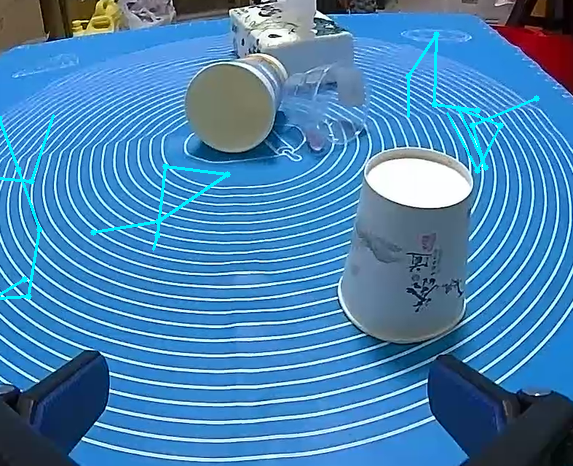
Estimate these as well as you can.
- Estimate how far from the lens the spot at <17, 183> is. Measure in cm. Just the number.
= 39.2
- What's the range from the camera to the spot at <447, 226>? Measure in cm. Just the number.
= 23.1
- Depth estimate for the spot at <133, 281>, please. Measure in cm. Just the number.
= 30.6
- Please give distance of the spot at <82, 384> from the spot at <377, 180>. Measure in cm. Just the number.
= 16.1
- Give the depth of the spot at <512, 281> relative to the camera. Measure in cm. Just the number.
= 29.6
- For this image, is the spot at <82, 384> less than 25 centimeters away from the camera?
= yes
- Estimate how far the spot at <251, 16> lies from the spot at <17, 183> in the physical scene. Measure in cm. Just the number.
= 28.5
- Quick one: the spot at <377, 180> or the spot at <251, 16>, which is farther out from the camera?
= spot at <251, 16>
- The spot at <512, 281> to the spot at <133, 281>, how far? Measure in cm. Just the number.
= 22.0
